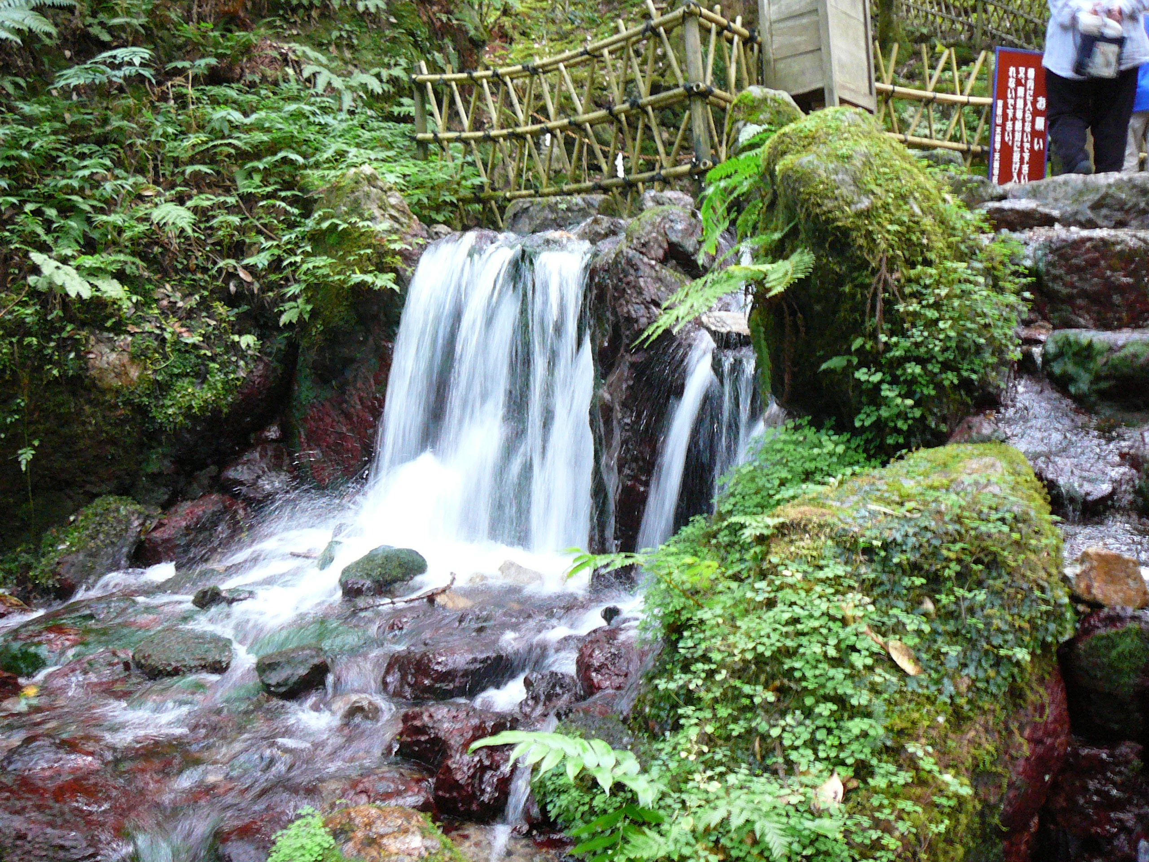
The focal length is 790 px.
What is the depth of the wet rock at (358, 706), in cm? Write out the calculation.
Endpoints: (330, 709), (380, 705)
Physical size ≈ 30.1 cm
Size in pixels = √((380 - 330)² + (709 - 705)²) = 50 px
Distance = focal length × physical size / size in pixels = 790 × 30.1 / 50 = 475.6 cm
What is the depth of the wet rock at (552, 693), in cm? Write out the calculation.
Endpoints: (524, 698), (586, 698)
Physical size ≈ 34.6 cm
Size in pixels = 586 - 524 = 62 px
Distance = focal length × physical size / size in pixels = 790 × 34.6 / 62 = 440.9 cm
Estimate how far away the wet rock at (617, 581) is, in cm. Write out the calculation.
Endpoints: (590, 582), (636, 578)
Physical size ≈ 36.5 cm
Size in pixels = √((636 - 590)² + (582 - 578)²) = 46 px
Distance = focal length × physical size / size in pixels = 790 × 36.5 / 46 = 626.8 cm
